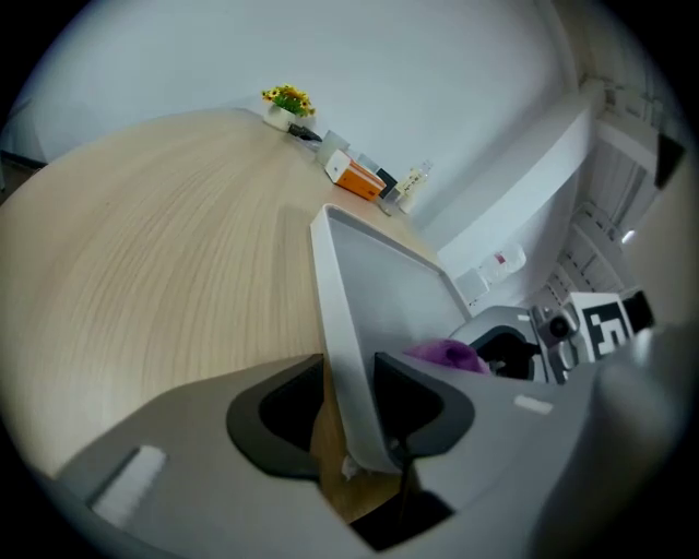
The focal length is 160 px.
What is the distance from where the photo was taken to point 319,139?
1.752 feet

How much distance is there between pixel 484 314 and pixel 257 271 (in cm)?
19.5

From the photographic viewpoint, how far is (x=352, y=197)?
39.9 centimetres

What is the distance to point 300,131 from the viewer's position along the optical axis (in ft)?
1.605

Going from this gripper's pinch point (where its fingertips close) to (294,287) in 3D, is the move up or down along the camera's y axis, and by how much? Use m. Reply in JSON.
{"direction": "up", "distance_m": 0.046}

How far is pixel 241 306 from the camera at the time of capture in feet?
0.307

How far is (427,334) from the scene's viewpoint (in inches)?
6.24

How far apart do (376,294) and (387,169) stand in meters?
0.919

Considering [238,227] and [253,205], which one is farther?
[253,205]

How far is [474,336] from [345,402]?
0.111 m

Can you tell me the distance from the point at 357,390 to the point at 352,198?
1.332 feet

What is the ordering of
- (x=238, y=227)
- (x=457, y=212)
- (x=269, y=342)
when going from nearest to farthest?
(x=269, y=342) → (x=238, y=227) → (x=457, y=212)

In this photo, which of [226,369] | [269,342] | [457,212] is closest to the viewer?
[226,369]

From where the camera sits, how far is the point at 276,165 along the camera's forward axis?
253 mm

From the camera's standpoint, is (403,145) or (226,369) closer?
(226,369)

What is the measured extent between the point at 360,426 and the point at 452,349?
0.240 ft

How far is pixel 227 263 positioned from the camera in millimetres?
103

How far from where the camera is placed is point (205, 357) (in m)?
0.064

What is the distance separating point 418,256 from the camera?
264 millimetres

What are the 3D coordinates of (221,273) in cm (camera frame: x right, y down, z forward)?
(-8.7, -0.3, 9.6)

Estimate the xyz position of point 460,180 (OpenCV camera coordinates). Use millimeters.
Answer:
(764, -671, 908)

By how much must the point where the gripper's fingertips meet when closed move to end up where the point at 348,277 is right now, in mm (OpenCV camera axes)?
(-8, -54, 35)

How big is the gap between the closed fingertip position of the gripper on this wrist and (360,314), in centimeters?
3.2

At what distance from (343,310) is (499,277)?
1985 mm

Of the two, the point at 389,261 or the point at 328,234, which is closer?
the point at 328,234

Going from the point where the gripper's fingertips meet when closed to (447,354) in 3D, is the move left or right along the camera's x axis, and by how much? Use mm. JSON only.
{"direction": "right", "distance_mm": 46}

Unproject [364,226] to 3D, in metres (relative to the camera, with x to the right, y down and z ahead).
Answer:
(0.019, -0.066, 0.203)
